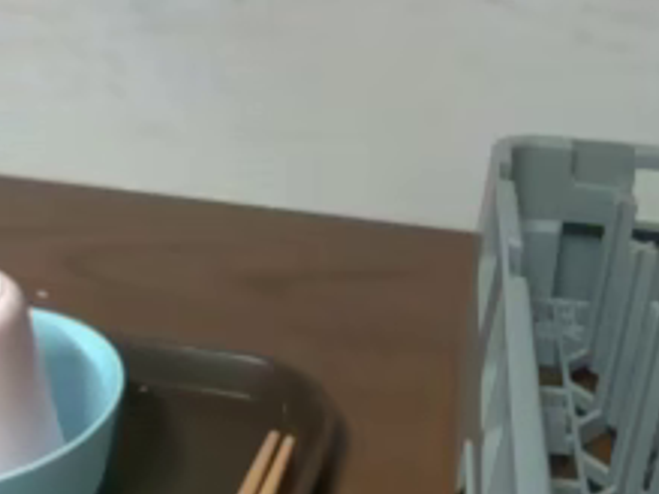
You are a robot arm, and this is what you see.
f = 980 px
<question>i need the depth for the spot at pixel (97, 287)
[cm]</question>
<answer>52.7 cm.</answer>
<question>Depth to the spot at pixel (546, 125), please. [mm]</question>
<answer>583 mm.</answer>
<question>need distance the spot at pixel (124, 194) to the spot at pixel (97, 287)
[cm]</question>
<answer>13.2 cm.</answer>
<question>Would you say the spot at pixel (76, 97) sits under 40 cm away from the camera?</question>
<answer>No.</answer>
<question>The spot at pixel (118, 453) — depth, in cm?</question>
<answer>39.2 cm.</answer>
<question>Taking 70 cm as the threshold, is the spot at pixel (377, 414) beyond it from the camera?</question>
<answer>No.</answer>
